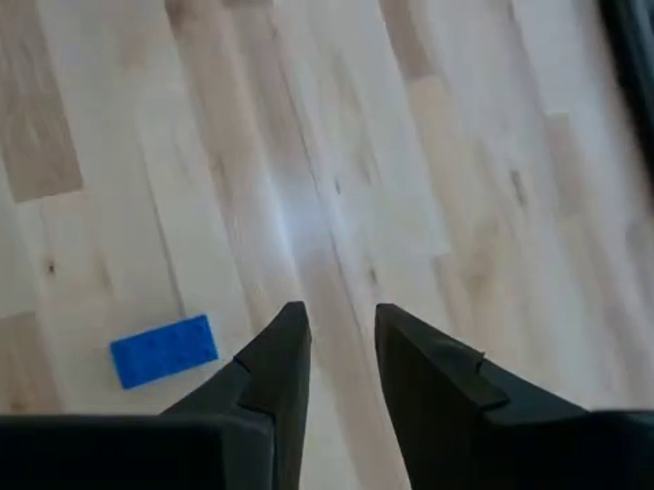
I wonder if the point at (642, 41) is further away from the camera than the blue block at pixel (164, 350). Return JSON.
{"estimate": true}
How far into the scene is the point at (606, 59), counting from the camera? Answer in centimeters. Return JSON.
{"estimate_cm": 44.2}
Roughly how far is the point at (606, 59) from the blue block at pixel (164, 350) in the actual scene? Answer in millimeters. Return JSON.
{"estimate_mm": 481}
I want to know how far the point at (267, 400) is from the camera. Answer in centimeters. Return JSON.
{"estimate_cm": 6.1}
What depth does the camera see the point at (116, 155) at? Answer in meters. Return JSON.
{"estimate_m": 0.313}
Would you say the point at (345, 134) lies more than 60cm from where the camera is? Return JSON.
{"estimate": false}
